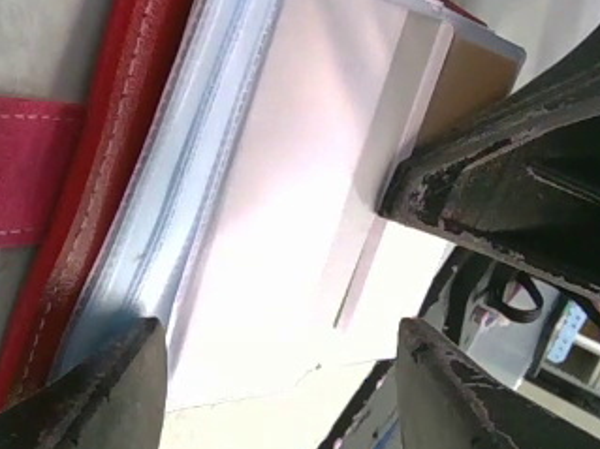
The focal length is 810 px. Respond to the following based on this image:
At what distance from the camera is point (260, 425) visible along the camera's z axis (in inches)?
9.44

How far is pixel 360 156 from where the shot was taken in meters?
0.178

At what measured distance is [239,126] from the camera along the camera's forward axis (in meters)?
0.141

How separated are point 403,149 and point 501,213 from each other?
0.095 ft

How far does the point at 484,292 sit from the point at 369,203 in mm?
243

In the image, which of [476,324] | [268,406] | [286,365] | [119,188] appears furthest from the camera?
[476,324]

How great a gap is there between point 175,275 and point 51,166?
0.132 feet

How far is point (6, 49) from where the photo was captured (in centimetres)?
9.9

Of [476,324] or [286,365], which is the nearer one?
[286,365]

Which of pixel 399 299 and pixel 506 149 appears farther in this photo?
pixel 399 299

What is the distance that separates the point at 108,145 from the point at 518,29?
0.218 metres

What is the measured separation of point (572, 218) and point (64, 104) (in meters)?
0.141

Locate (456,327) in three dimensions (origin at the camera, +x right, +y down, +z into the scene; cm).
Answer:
(7.7, 5.1, 39.9)

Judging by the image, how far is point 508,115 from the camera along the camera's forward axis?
7.64 inches

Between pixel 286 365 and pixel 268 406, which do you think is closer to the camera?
pixel 286 365

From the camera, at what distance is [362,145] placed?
0.176m

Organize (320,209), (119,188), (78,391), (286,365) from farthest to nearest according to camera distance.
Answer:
(286,365)
(320,209)
(119,188)
(78,391)

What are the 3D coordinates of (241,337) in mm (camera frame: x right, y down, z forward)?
(-13, 25, 176)

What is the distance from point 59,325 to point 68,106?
0.119 ft

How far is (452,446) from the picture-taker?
0.096m

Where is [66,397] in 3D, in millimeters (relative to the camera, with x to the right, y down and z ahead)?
(-30, 22, 102)

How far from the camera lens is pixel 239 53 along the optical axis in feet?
0.433

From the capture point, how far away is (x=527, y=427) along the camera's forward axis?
92 millimetres
